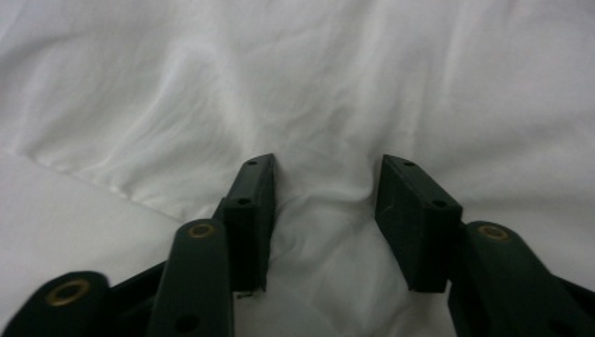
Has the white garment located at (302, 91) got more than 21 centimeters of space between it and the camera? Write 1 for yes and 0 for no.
0
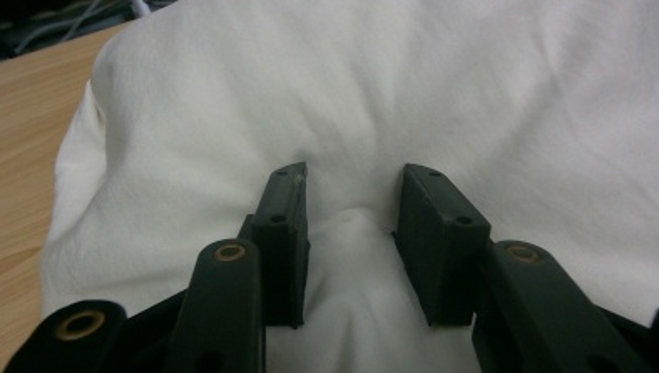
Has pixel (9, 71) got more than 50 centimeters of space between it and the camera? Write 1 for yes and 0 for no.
0
